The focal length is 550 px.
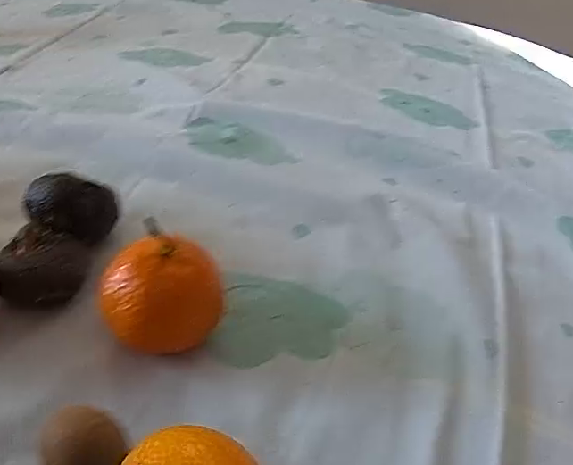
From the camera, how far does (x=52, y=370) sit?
163mm

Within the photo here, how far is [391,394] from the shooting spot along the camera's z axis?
171mm

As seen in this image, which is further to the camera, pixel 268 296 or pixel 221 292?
pixel 268 296

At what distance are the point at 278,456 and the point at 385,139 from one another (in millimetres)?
205

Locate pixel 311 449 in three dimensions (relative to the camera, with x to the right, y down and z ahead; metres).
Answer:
(0.008, 0.063, 0.152)

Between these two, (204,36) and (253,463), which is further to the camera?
(204,36)

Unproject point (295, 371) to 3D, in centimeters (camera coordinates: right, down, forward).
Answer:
(0.3, 4.5, 17.4)

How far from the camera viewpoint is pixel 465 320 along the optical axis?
0.660ft

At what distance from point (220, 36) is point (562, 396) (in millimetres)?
365

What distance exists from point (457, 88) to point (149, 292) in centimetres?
31.6

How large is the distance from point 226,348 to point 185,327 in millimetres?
22

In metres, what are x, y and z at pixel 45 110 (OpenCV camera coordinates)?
(-0.143, -0.081, 0.311)

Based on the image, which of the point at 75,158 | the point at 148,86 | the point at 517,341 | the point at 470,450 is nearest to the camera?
the point at 470,450

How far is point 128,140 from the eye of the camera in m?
0.278

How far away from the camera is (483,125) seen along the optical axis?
345 millimetres

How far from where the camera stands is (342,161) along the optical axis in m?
0.281

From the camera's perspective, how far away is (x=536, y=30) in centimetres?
82.0

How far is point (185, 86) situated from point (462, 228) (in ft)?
0.635

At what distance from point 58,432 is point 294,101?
255 mm

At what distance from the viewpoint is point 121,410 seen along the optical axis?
156 mm

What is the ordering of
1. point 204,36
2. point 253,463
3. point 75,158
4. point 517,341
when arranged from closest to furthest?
point 253,463
point 517,341
point 75,158
point 204,36

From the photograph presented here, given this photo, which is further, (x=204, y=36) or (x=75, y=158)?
(x=204, y=36)

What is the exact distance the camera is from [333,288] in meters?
0.207
